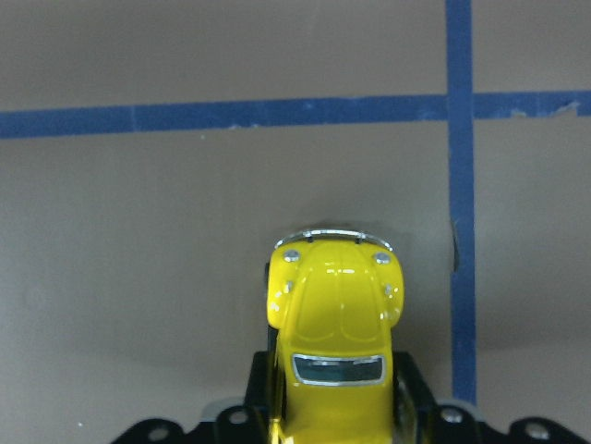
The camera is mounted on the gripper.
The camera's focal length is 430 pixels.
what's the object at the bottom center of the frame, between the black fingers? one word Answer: car
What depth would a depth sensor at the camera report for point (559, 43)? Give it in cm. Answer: 16.3
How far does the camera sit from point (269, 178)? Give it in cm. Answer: 16.1
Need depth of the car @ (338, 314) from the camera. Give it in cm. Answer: 13.0
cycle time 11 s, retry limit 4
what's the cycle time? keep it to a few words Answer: 11 s
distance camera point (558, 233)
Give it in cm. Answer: 16.9
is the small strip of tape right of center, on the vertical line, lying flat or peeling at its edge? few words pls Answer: peeling slightly at its edge
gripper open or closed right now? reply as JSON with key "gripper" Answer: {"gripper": "closed"}
